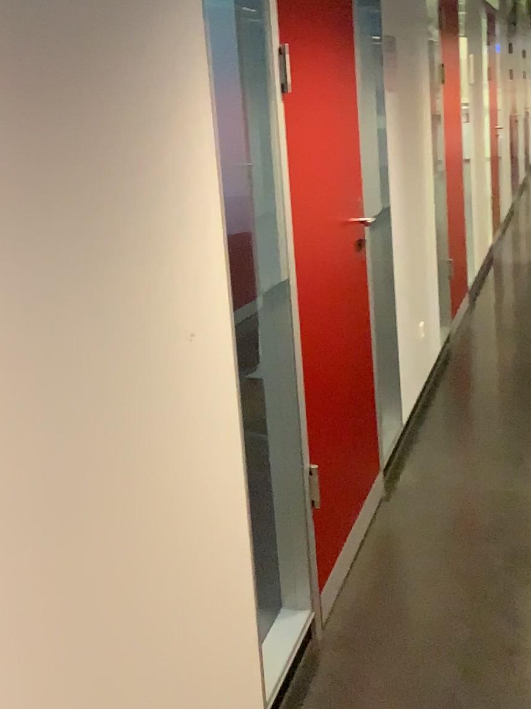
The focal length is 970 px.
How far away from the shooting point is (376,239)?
3.66 metres

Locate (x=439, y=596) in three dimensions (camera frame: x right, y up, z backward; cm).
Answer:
(52, -71, -294)

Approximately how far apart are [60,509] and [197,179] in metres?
0.80

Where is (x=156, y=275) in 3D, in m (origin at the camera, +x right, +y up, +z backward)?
(-0.20, 0.14, -1.74)

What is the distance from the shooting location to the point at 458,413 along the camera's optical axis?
4.54 m

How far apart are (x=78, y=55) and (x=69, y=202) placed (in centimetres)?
23

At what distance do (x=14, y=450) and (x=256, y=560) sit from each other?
1325 millimetres

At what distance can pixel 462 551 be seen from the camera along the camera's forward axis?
321 centimetres

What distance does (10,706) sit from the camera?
1.31 meters

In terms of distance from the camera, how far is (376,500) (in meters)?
3.60

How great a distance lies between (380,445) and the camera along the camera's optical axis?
3.79m

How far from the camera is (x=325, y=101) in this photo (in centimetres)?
295

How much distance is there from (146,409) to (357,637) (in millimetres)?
1343

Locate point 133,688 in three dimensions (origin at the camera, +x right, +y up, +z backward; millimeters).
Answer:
(-220, -554, -1672)

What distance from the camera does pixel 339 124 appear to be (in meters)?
3.17

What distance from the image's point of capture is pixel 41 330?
137 centimetres

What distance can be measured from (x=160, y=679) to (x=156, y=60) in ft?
3.62
